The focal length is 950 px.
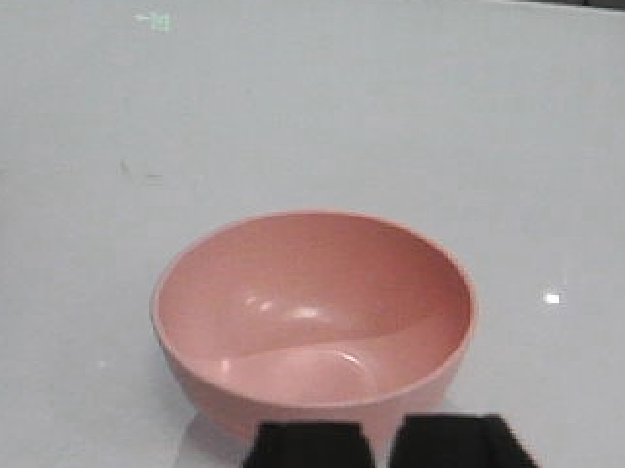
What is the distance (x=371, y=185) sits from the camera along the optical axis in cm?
59.6

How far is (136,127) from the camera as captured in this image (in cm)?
65.7

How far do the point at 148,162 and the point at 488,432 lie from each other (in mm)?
523

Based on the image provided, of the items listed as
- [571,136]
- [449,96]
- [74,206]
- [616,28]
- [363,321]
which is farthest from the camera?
[616,28]

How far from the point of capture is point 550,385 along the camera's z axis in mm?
441

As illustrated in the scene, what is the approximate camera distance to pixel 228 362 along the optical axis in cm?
42.4

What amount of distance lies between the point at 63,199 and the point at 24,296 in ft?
0.32

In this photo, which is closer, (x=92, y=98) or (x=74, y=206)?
(x=74, y=206)

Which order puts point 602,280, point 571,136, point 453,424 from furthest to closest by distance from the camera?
1. point 571,136
2. point 602,280
3. point 453,424

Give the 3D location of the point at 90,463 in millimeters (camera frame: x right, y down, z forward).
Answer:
(-91, 94, 401)

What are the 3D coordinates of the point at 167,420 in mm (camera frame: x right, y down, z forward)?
(-63, 81, 422)

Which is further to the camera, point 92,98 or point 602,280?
point 92,98

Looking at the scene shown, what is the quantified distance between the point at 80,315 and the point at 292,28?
16.10 inches

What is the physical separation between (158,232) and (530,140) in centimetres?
26.5

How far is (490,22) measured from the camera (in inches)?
32.77

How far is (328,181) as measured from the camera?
1.961 ft

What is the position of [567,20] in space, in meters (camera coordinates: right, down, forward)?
(0.227, -0.190, 0.840)

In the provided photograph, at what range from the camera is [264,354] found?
43.4 centimetres

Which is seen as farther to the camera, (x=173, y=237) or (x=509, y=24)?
(x=509, y=24)

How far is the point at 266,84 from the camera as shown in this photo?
0.72 m

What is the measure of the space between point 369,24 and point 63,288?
16.66 inches

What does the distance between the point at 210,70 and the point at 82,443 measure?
390 mm

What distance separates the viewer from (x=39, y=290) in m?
0.50
